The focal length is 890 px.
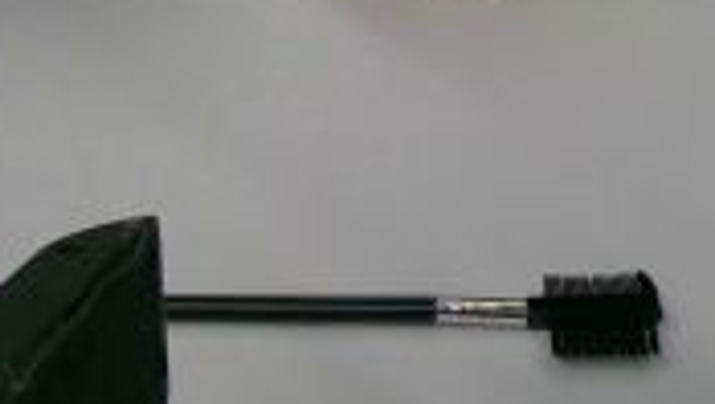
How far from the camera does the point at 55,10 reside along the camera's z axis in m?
0.298

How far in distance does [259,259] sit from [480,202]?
0.056 m

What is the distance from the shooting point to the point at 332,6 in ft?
0.929

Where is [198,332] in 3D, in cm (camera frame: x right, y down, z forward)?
(-3.6, 3.0, 20.6)

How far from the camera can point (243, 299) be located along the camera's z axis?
0.208 meters

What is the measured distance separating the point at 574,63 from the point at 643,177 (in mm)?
48

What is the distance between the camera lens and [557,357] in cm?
19.0

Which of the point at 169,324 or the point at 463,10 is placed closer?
the point at 169,324

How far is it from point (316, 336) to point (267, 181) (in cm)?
5.1

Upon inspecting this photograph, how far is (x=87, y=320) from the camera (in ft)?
0.259

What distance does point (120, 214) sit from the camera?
0.764ft

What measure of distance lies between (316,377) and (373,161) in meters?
0.066

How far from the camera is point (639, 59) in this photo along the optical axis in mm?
253

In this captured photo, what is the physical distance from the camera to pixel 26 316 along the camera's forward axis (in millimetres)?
77

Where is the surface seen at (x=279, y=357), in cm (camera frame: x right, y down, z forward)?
(-1.7, 3.4, 19.9)

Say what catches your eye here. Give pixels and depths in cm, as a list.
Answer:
- brush (406, 308): 20.1 cm

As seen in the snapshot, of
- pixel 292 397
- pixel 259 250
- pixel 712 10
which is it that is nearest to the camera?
pixel 292 397

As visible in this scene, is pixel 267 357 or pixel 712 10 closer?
pixel 267 357
